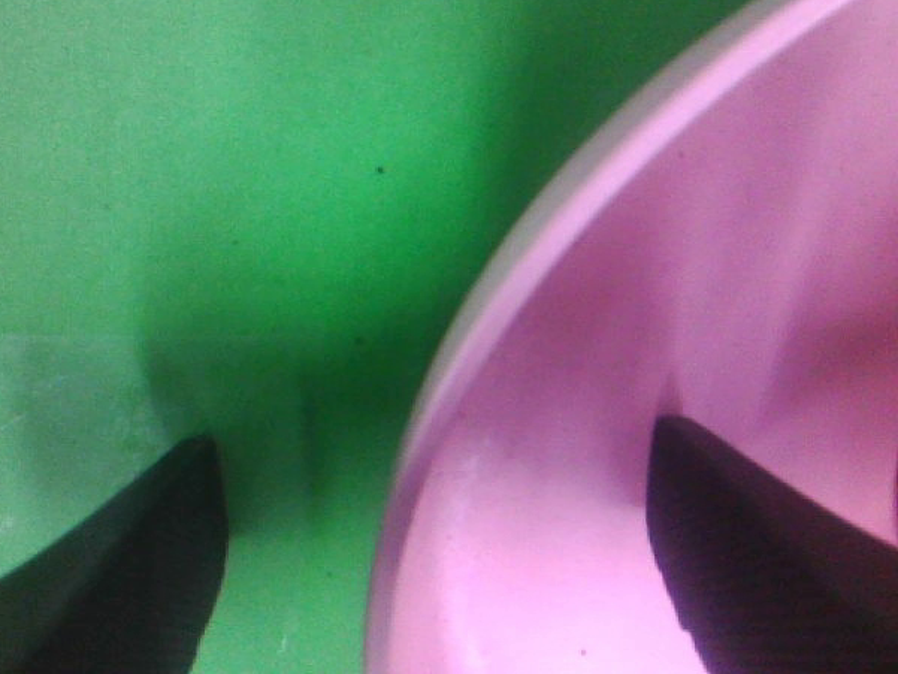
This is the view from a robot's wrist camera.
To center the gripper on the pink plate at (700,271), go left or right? right
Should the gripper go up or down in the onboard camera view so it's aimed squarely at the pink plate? up
